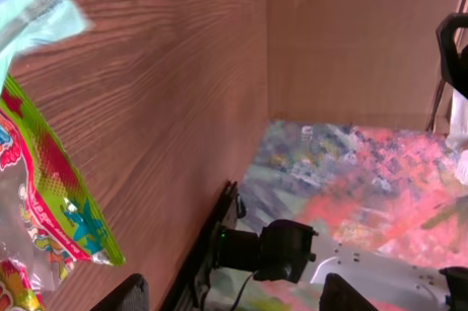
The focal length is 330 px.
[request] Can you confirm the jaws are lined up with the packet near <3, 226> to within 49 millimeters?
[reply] nope
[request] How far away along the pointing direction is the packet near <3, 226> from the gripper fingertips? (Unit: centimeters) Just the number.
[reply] 5.7
